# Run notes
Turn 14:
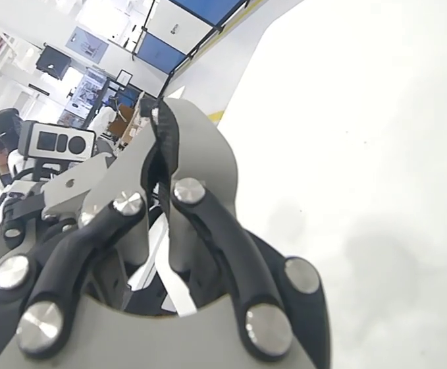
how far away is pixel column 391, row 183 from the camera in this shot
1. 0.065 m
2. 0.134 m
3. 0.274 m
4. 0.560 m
3. 0.274 m
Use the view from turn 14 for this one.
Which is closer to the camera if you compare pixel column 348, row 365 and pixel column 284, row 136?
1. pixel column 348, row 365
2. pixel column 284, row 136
1. pixel column 348, row 365
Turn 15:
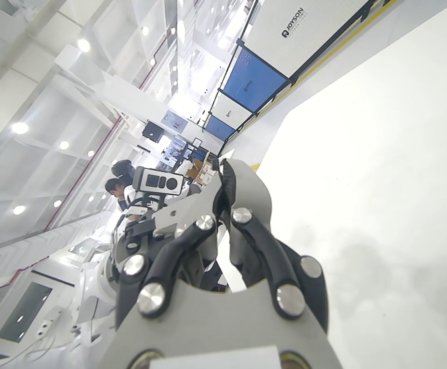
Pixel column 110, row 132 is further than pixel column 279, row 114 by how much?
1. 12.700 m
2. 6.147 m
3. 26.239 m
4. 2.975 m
4. 2.975 m
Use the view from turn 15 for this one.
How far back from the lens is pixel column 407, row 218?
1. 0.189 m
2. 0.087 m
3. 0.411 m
1. 0.189 m
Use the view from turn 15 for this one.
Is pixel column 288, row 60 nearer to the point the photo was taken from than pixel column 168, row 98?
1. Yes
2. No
1. Yes
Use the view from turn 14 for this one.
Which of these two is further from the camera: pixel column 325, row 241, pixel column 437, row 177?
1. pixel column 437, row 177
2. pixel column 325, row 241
2. pixel column 325, row 241
